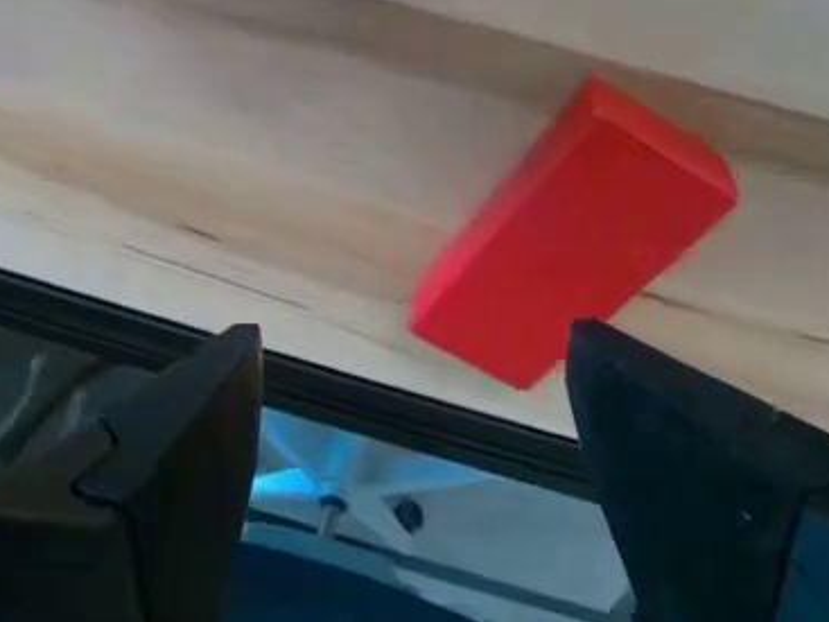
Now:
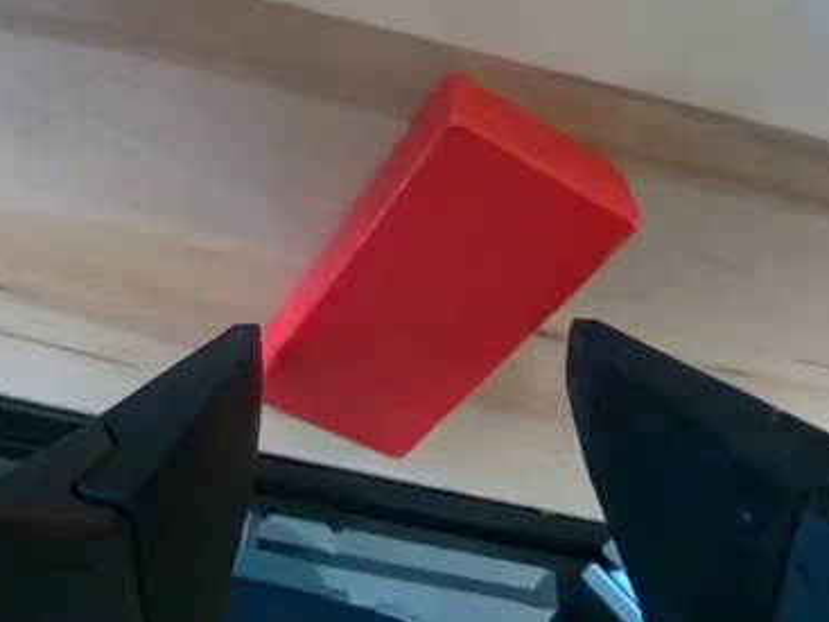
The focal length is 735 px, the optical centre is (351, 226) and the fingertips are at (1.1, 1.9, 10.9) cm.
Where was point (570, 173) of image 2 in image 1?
[684, 158]
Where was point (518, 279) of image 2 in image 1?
[635, 241]
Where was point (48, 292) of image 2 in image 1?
[249, 244]
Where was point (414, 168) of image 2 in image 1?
[561, 149]
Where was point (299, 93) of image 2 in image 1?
[471, 91]
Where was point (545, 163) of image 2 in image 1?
[665, 149]
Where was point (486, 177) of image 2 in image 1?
[617, 158]
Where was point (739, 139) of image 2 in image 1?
out of view
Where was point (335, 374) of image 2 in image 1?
[482, 313]
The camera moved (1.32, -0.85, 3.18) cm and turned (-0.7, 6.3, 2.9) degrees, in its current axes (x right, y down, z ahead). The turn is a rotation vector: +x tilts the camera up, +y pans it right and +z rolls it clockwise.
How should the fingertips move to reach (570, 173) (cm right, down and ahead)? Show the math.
Same point in image 1: (684, 158)
Lens distortion: small
Corrected for the turn = (684, 158) rotated by (0.7, -6.3, -2.9) degrees = (587, 138)
Disparity in y = 138 − 173 = -35 px
Pixels from centre = 138 − 226 = -88 px
Depth = (focal length × move down − pixels from centre × move ahead) / disparity = (735 × (-0.85) − (-88) × 3.18) / (-35) = (-624.75 − (-279.84)) / (-35) = -344.91 / (-35) = 9.9 cm
Right of the camera = (x − centre x) × depth / focal length = (570 − 351) × 9.9 / 735 = 2.9 cm
Down from the camera = (y − centre y) × depth / focal length = (173 − 226) × 9.9 / 735 = -0.7 cm
Offset = (right, down, depth) − fingertips = (2.9, -0.7, 9.9) − (1.1, 1.9, 10.9) = (1.8, -2.6, -1.0) cm
Between the fingers? no
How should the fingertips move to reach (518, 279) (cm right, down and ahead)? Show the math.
Same point in image 1: (635, 241)
Lens distortion: small
Corrected for the turn = (635, 241) rotated by (0.7, -6.3, -2.9) degrees = (546, 220)
Disparity in y = 220 − 279 = -59 px
Pixels from centre = 220 − 226 = -6 px
Depth = (focal length × move down − pixels from centre × move ahead) / disparity = (735 × (-0.85) − (-6) × 3.18) / (-59) = (-624.75 − (-19.08)) / (-59) = -605.67 / (-59) = 10.3 cm
Right of the camera = (x − centre x) × depth / focal length = (518 − 351) × 10.3 / 735 = 2.3 cm
Down from the camera = (y − centre y) × depth / focal length = (279 − 226) × 10.3 / 735 = 0.7 cm
Offset = (right, down, depth) − fingertips = (2.3, 0.7, 10.3) − (1.1, 1.9, 10.9) = (1.2, -1.2, -0.6) cm
Between the fingers? maybe
